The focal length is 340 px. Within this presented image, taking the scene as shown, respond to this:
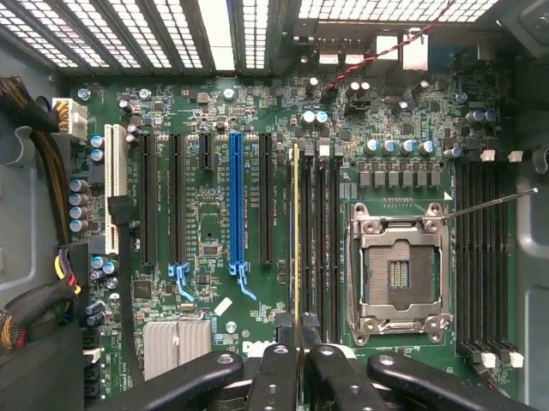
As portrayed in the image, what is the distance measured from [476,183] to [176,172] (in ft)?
0.713

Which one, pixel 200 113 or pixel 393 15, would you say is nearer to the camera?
pixel 393 15

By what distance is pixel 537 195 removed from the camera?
0.241m

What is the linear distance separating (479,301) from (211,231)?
0.203 metres

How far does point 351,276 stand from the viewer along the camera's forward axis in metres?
0.240

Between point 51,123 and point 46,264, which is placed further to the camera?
point 46,264

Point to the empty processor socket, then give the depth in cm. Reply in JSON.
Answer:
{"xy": [399, 270], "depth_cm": 24.5}

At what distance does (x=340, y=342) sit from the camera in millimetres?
241

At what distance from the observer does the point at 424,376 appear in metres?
0.091

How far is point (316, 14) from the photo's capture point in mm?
202

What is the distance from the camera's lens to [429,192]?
0.249m

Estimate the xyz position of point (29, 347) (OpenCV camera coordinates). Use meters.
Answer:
(-0.122, 0.069, 0.167)

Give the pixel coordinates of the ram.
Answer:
[296,241]

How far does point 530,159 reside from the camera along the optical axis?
241 mm

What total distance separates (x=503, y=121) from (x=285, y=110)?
166 millimetres

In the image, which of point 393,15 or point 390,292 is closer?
point 393,15

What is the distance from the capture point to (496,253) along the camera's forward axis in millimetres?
251

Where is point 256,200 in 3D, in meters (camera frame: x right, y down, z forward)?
(-0.012, -0.006, 0.242)

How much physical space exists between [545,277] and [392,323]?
10.9cm
